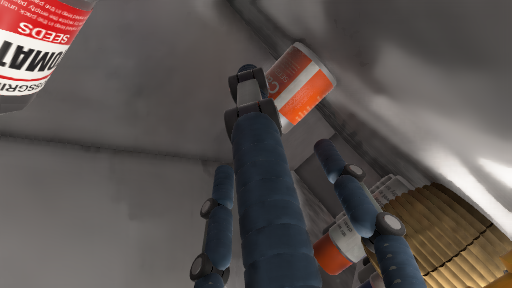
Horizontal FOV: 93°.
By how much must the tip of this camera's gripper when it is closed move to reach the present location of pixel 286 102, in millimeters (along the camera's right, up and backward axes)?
(15, 31, -8)

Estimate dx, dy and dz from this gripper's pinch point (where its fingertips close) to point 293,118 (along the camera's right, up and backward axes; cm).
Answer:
(2.2, 1.9, -1.8)

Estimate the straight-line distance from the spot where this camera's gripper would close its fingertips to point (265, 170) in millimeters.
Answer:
116

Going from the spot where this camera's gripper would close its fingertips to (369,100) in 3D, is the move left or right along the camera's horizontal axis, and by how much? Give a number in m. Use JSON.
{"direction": "right", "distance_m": 0.066}

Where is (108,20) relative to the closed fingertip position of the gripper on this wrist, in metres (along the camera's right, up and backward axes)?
(-0.195, 0.156, -0.131)

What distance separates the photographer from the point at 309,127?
108.0cm

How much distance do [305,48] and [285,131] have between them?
0.066 metres

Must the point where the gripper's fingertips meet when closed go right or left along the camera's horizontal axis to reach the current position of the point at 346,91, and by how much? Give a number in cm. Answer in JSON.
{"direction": "right", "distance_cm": 6.5}

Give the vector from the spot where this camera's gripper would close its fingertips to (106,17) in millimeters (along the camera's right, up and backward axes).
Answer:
(-196, 158, -127)

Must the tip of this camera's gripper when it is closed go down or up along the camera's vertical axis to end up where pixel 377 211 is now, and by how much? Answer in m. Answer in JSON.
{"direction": "down", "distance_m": 0.037}

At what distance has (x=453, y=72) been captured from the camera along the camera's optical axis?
0.207ft

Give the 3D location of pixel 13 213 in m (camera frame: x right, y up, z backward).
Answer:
(-0.276, -0.079, -0.275)

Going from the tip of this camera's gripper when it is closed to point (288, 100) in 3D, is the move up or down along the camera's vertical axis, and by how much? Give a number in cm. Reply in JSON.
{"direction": "up", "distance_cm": 3.2}

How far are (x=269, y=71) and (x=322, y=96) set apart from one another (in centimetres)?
4.7

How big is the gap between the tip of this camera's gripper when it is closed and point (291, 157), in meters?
1.103

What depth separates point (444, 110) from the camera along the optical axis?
84 mm

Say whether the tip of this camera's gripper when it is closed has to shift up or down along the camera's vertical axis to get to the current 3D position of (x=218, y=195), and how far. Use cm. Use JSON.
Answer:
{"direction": "down", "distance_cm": 3.7}

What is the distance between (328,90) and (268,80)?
1.90 inches

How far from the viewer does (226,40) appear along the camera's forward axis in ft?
1.452

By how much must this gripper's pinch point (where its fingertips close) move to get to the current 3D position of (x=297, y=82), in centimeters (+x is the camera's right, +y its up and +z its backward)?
(2.2, 4.5, -0.4)
